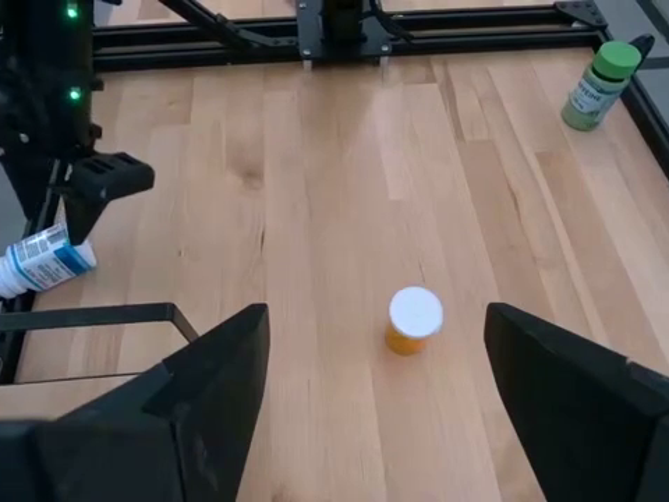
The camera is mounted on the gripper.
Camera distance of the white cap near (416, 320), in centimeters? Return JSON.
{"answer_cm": 37.3}
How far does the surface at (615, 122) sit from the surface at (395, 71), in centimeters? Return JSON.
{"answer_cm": 29.6}
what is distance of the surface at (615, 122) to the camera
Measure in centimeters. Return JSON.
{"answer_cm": 57.8}
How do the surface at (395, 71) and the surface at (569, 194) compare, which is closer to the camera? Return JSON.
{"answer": "surface at (569, 194)"}
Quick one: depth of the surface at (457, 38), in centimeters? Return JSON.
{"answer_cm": 63.3}
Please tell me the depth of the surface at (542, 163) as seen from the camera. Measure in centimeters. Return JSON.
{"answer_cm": 54.3}
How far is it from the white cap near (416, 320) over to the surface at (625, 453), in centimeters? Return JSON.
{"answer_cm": 31.6}
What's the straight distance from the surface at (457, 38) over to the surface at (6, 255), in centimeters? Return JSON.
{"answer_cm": 61.3}
